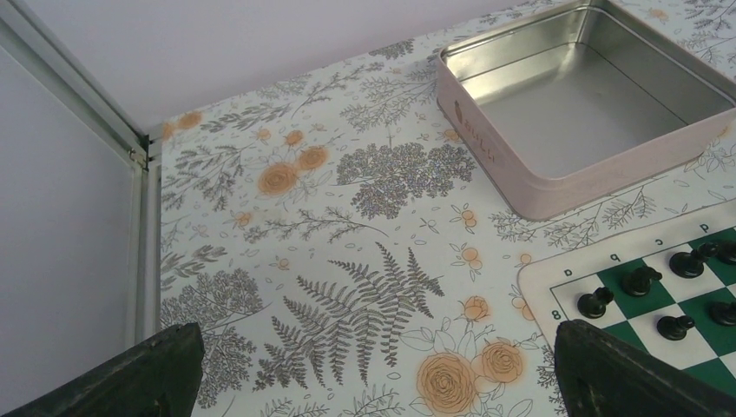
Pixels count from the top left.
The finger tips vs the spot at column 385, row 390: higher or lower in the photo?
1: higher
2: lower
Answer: 1
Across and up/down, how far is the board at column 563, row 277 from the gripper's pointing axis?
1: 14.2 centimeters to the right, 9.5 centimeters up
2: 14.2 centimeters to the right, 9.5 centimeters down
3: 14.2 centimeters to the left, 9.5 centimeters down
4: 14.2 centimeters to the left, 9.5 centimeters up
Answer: 2
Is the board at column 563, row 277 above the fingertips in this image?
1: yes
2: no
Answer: 1
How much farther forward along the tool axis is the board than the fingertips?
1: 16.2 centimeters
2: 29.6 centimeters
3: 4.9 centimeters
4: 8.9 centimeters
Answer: 1
